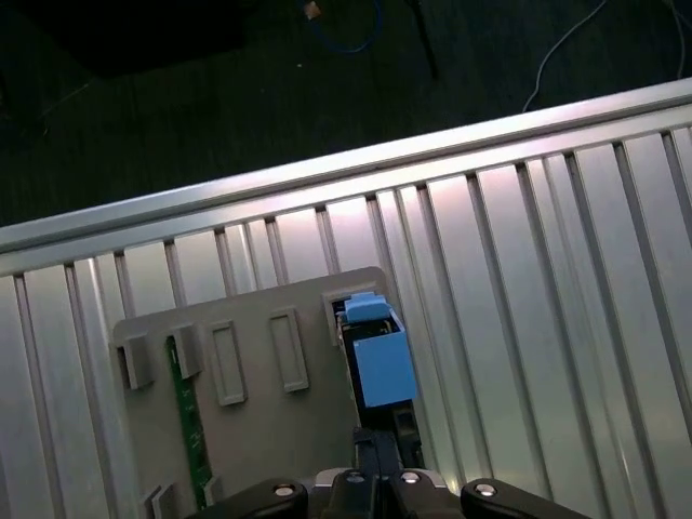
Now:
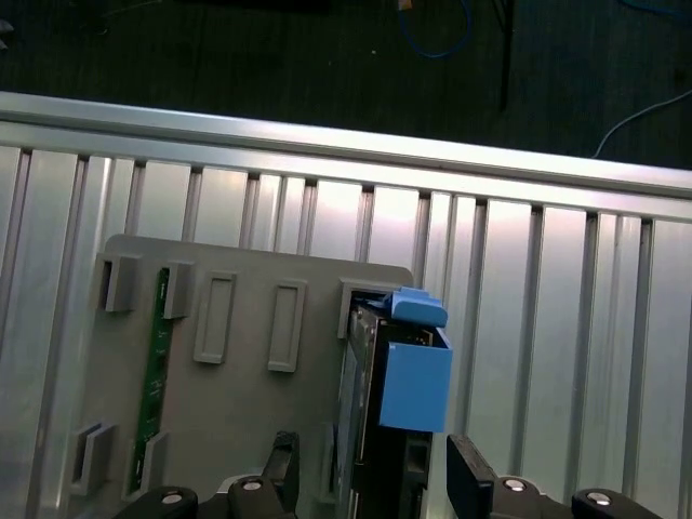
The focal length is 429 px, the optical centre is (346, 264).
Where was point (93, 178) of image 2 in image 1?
[83, 280]
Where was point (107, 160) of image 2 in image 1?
[89, 260]
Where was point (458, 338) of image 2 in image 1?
[439, 307]
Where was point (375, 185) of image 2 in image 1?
[325, 203]
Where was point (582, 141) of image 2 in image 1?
[520, 82]
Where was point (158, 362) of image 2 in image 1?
[191, 418]
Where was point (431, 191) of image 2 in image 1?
[375, 192]
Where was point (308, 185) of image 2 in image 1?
[268, 222]
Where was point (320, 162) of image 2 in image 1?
[271, 200]
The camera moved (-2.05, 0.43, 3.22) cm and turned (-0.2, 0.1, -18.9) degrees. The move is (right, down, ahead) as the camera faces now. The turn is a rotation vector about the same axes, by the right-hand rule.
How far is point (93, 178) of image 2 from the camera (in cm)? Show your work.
Same point in image 1: (83, 280)
Lens distortion: small
Corrected for the turn = (83, 280) rotated by (0.2, -0.1, 18.9) degrees = (91, 192)
Disparity in y = 192 - 178 = 14 px
Pixels from centre = 192 - 264 = -72 px
Depth = (focal length * move down - pixels from centre * move ahead) / disparity = (429 * 0.43 - (-72) * 3.22) / 14 = (184.47 - (-231.84)) / 14 = 416.31 / 14 = 29.7 cm
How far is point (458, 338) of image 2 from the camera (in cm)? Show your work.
Same point in image 1: (439, 307)
Lens distortion: small
Corrected for the turn = (439, 307) rotated by (0.2, -0.1, 18.9) degrees = (420, 333)
Disparity in x = 420 - 458 = -38 px
Pixels from centre = 420 - 346 = 74 px
Depth = (focal length * move right - pixels from centre * move ahead) / disparity = (429 * (-2.05) - 74 * 3.22) / (-38) = (-879.45 - 238.28) / (-38) = -1117.73 / (-38) = 29.4 cm
